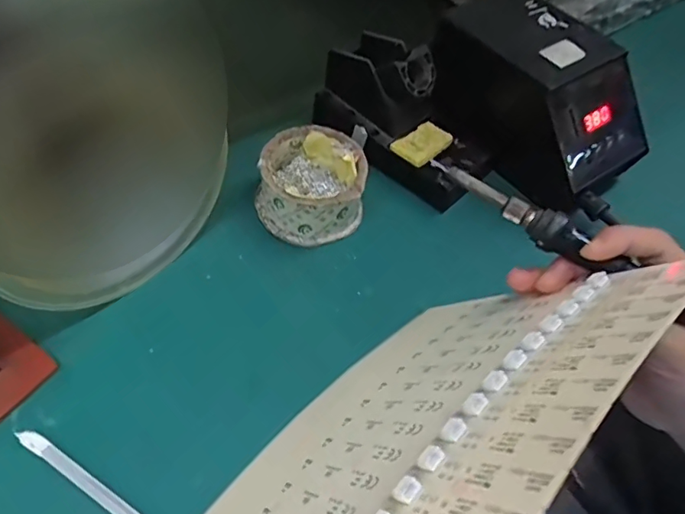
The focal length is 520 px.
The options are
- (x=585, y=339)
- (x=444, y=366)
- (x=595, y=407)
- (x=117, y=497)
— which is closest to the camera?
(x=595, y=407)

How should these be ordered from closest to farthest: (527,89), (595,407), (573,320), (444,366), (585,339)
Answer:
(595,407) < (585,339) < (573,320) < (444,366) < (527,89)

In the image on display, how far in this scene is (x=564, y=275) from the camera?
29.1cm

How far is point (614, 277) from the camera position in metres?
0.267

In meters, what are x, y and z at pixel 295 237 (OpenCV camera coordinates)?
(-0.039, -0.016, 0.423)

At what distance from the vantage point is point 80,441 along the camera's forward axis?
1.062 feet

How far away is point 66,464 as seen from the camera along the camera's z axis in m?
0.307

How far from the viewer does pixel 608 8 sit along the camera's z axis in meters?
0.666

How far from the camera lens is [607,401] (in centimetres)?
17.3

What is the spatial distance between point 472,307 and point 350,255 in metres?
0.120

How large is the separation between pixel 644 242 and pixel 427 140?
0.779ft

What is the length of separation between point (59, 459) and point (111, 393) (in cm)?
4.9

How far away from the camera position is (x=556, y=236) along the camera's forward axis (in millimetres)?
285

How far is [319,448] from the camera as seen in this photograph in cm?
26.8

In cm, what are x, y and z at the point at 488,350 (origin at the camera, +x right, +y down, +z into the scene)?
(7.2, 4.6, 25.8)

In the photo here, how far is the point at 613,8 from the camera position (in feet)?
2.127

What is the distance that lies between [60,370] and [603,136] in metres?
0.460

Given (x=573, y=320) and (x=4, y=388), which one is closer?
(x=573, y=320)

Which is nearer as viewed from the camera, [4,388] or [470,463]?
[470,463]

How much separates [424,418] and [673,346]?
0.135 metres

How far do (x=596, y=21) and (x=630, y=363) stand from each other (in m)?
0.607

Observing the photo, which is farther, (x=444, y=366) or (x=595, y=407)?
(x=444, y=366)

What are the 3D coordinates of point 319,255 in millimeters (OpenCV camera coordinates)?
(-19, -1, 422)
